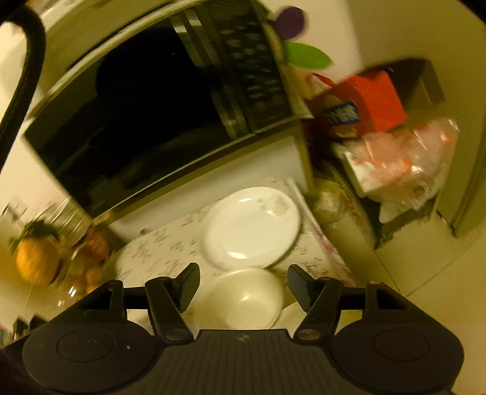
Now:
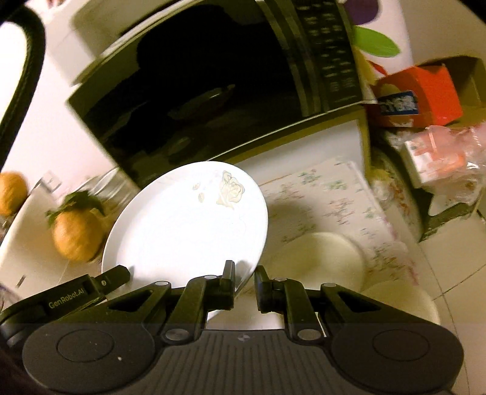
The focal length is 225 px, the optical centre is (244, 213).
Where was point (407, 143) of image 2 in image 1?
[347, 154]
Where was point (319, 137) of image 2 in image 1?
[255, 157]
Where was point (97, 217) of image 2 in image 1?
[53, 245]
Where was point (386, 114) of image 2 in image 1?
[331, 125]
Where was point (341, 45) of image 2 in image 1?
[266, 64]
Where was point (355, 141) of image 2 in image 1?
[294, 156]
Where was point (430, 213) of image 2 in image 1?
[381, 221]
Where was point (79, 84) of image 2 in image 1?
[32, 118]
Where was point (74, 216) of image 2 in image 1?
[33, 243]
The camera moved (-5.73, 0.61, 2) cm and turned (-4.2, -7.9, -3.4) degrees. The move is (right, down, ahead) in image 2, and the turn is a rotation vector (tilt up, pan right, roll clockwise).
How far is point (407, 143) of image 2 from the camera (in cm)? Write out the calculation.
Same point in image 1: (347, 154)
Lens distortion: too large to triangulate
Depth by eye ~ 34.6 cm
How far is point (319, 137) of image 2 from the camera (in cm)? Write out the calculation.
Same point in image 1: (255, 157)
Lens distortion: too large to triangulate
Depth by eye ~ 40.9 cm
